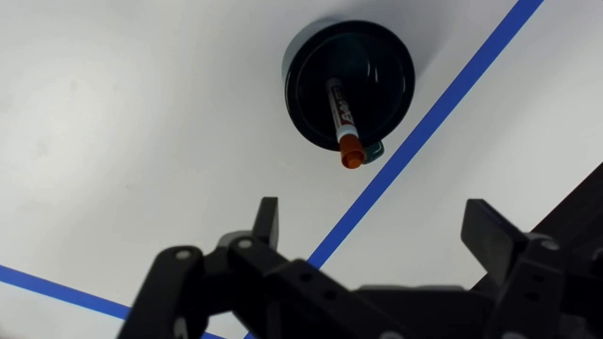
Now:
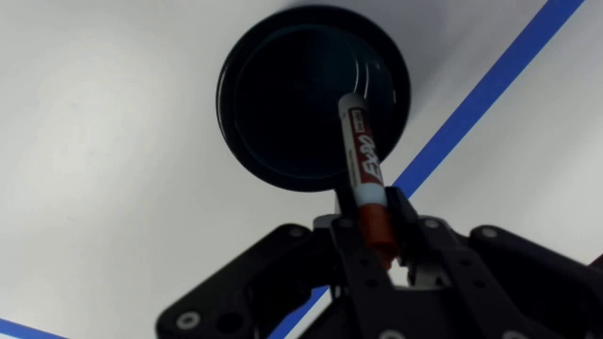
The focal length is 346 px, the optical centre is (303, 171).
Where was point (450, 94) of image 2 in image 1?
[432, 89]
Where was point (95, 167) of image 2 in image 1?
[156, 142]
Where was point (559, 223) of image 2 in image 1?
[512, 192]
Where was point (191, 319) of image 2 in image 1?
on the gripper
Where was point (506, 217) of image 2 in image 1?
[473, 187]
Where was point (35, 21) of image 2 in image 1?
[127, 24]
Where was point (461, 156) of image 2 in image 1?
[440, 137]
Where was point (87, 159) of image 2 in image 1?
[151, 135]
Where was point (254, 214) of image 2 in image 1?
[280, 184]
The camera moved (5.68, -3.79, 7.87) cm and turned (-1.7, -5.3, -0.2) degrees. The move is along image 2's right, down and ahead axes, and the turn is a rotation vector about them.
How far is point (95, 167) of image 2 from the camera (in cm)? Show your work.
Same point in image 1: (156, 142)
Lens distortion: small
With the camera's turn undone = (156, 142) rotated by (1.7, 5.3, 0.2) degrees = (192, 132)
Shift in x = 192 - 95 = 97 px
Pixels from centre = 192 - 303 = -111 px
Depth = (focal length · move right - pixels from centre · move ahead) / shift = (346 · 5.68 - (-111) · 7.87) / 97 = (1965.28 - (-873.57)) / 97 = 2838.85 / 97 = 29.3 cm
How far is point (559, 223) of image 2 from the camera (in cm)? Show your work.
Same point in image 1: (512, 192)
Lens distortion: small
With the camera's turn undone = (512, 192) rotated by (1.7, 5.3, 0.2) degrees = (558, 184)
Shift in y = 184 - 223 = -39 px
Pixels from centre = 184 - 171 = 13 px
Depth = (focal length · move down - pixels from centre · move ahead) / shift = (346 · (-3.79) - 13 · 7.87) / (-39) = (-1311.34 - 102.31) / (-39) = -1413.65 / (-39) = 36.2 cm
